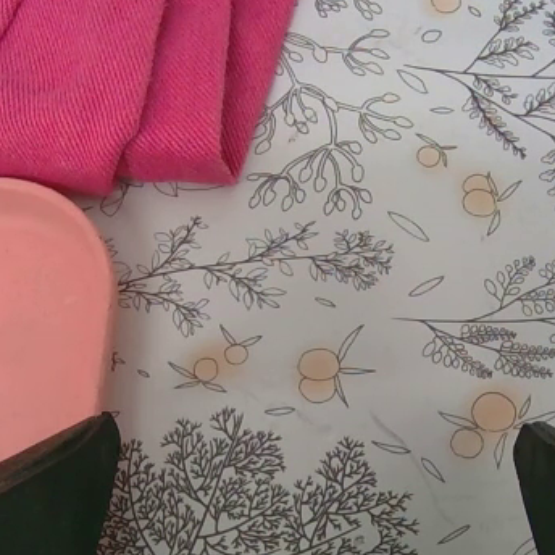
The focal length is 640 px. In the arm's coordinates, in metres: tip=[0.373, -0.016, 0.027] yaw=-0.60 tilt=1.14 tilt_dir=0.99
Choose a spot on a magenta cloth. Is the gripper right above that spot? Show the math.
Magenta cloth: at (47, 66)
Where the gripper would land: (318, 445)
Error right in the picture ≈ -0.074 m
Error up in the picture ≈ 0.101 m
Picture right, in the arm's axes = (cos(yaw), sin(yaw)) = (cos(-0.60), sin(-0.60)) = (0.825, -0.565)
Picture up, in the arm's axes = (-sin(yaw), cos(yaw)) = (0.565, 0.825)
Move = error right × picture right + error up × picture up = -0.074 × (0.825, -0.565) + 0.101 × (0.565, 0.825) = (-0.004, 0.125) m
New position = tip + move = (0.373, -0.016) + (-0.004, 0.125) = (0.369, 0.109) m
Length of the move = √((-0.004)² + 0.125²) = 0.125 m
Lined up (within 0.02 m)? 0.125 ≥ 0.02, so no
